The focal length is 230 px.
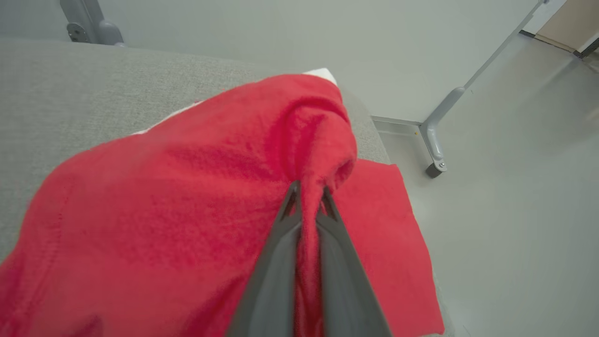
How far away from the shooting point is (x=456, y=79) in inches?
27.76

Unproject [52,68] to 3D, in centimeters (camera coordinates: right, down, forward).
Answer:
(-24.9, -10.1, 22.0)

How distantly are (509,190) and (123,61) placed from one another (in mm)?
1132

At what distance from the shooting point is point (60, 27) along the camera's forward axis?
45.9 cm

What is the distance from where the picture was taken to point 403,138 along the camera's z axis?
0.910m

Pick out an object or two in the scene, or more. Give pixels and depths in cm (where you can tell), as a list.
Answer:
- slanted grey metal leg [433, 140]: 80.6 cm
- red garment [187, 187]

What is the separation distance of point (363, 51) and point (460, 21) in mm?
247

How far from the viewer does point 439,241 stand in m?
0.667

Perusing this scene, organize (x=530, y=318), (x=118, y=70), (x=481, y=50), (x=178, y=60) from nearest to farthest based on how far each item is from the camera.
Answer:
(x=118, y=70) → (x=178, y=60) → (x=530, y=318) → (x=481, y=50)

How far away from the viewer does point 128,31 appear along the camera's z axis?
1.639 feet

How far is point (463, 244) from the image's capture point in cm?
64.0

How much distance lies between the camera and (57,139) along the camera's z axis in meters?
0.176

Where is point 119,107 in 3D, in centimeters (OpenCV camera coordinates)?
(-16.6, -5.6, 21.0)

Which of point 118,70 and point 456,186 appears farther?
point 456,186

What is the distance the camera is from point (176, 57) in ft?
0.940

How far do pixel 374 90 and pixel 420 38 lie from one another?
0.176 m

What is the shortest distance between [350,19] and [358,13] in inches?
0.83

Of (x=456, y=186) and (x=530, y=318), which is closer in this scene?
(x=530, y=318)
